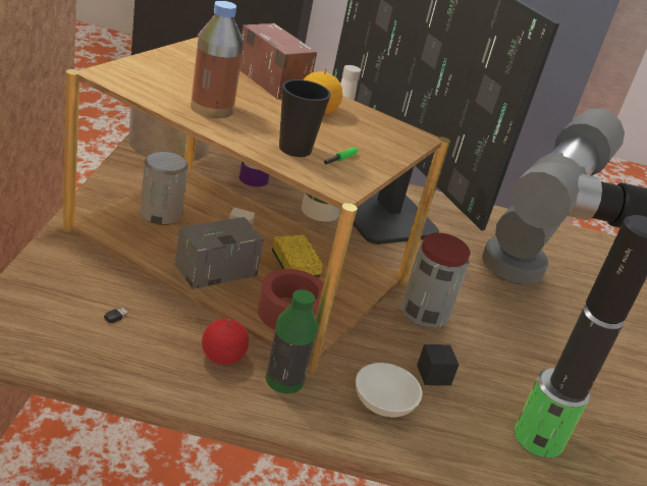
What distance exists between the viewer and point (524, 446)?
1.116 metres

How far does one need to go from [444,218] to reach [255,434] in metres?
0.736

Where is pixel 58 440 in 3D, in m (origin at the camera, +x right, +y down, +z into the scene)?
(-0.624, 0.466, 1.885)

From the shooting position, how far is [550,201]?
1.203m

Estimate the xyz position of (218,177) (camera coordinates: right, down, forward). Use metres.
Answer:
(-0.210, -0.131, 1.585)

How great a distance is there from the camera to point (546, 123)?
2527 millimetres

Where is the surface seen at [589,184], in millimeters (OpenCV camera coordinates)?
(417, -91, 1226)

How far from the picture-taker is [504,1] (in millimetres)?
1205

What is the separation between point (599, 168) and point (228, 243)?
2.054 feet

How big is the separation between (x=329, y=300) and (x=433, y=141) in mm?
328

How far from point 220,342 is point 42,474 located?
0.929 metres

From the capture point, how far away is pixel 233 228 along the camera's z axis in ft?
4.226

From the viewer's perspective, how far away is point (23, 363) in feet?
3.531

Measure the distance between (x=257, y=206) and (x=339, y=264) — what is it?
0.481 metres

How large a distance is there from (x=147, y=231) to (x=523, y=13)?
0.713 m

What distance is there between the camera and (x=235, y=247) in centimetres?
125.7

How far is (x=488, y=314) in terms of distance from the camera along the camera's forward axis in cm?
137.6

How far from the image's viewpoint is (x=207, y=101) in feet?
3.742
